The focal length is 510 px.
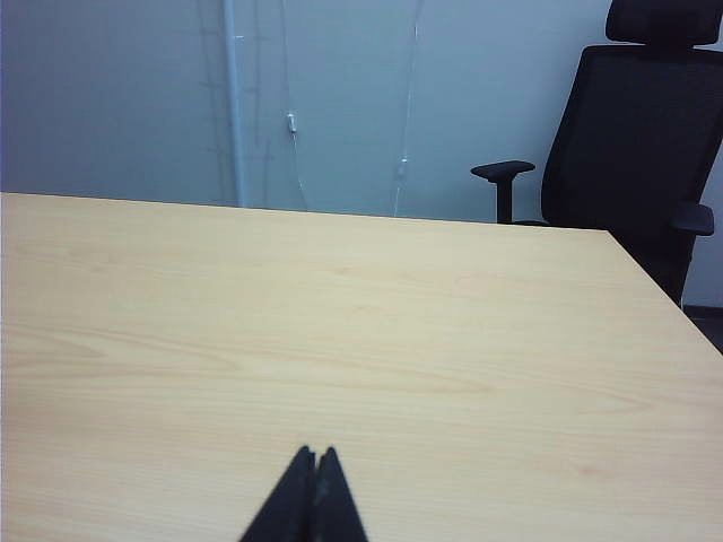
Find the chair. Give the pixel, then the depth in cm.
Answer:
(644, 125), 152.3 cm

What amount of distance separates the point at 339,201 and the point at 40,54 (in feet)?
4.045

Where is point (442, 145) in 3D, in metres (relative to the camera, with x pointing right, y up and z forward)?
(0.278, 0.465, 1.922)

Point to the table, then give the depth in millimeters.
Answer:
[339, 338], 453 millimeters

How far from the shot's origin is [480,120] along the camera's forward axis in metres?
1.874

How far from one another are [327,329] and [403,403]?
0.387ft

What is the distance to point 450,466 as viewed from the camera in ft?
1.062

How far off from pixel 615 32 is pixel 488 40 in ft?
1.335

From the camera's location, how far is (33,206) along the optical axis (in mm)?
732

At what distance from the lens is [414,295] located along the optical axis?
0.535 metres

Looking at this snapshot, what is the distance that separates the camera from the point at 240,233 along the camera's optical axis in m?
0.671

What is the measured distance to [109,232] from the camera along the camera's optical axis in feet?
2.147

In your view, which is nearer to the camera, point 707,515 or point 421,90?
point 707,515

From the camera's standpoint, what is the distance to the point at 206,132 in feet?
6.528

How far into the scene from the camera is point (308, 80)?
1873mm

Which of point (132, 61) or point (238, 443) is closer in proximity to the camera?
point (238, 443)

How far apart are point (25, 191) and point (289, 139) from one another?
116.4 centimetres

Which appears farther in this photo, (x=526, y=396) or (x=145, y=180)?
(x=145, y=180)

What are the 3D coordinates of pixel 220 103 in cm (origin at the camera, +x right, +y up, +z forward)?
(-55.2, 62.4, 193.6)
